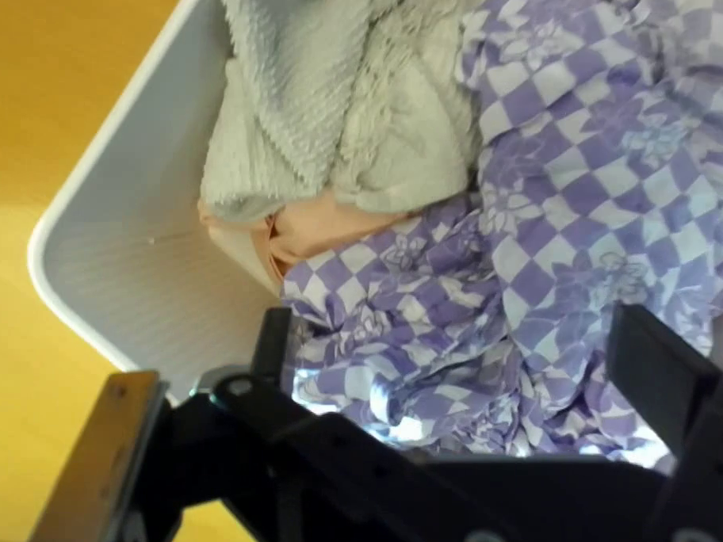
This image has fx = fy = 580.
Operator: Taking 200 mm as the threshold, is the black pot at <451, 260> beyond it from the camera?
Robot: There isn't a black pot in this view.
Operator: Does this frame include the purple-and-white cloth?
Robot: yep
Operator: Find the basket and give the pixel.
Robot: <112, 251>
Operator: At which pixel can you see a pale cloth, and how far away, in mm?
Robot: <295, 100>, 257 mm
